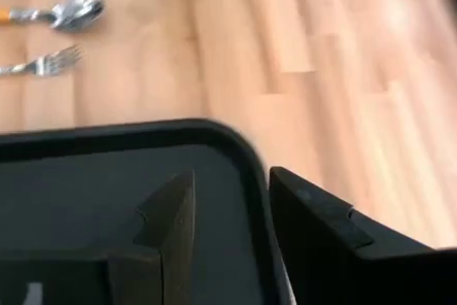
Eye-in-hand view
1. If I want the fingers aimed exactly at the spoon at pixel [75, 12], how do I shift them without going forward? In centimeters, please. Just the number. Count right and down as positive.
(-15.3, -3.9)
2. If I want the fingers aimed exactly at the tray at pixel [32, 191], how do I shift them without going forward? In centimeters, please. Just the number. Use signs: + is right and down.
(-16.9, 11.1)
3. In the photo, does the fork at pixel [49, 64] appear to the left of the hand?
Yes
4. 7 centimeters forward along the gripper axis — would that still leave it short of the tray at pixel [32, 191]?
Yes
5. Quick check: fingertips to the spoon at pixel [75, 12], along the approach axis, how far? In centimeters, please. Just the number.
28.5
